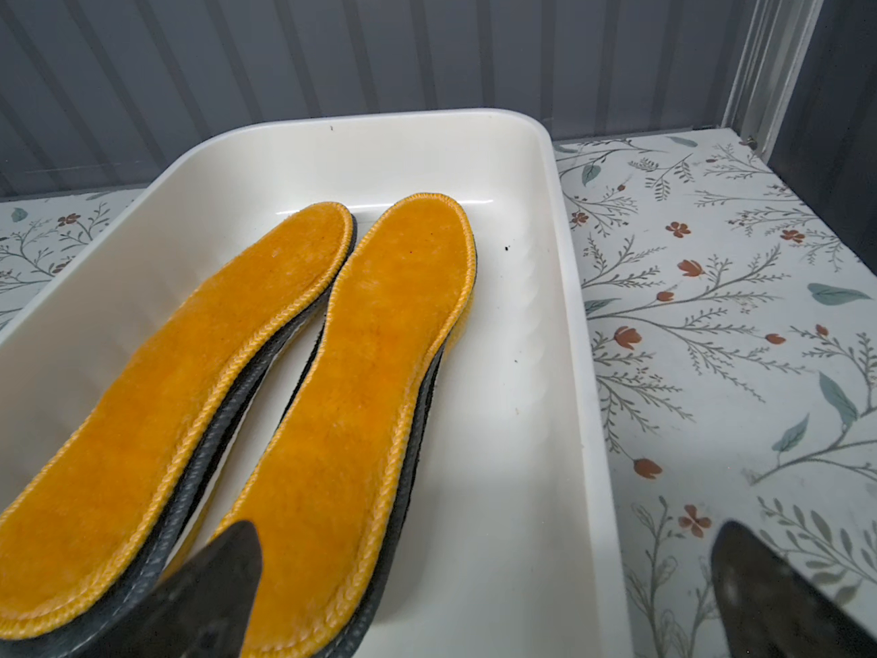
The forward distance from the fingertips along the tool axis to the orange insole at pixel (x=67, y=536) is 5 cm.
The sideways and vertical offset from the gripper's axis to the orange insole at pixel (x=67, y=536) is 16 cm left and 6 cm down.
